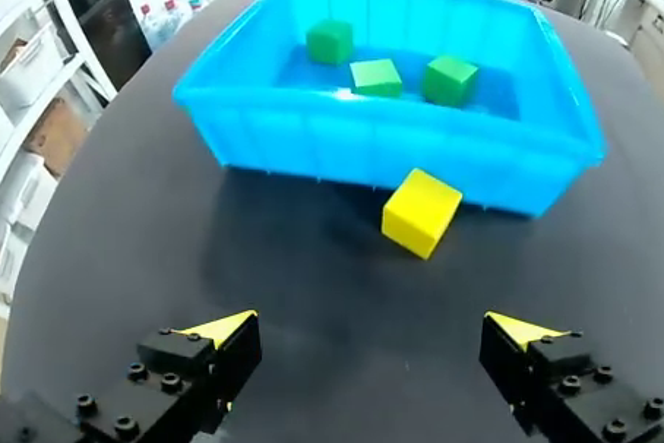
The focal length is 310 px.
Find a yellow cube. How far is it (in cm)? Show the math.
Pixel: (420, 212)
Endpoints: (392, 196), (446, 229)
Apparent span = sqrt((446 - 392)^2 + (229 - 196)^2) = 63 px
Real span: about 3.1 cm
Distance = focal length * real span / apparent span = 310 * 3.1 / 63 = 15.3 cm
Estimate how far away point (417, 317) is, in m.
0.152
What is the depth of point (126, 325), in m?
0.140
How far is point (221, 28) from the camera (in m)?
0.310
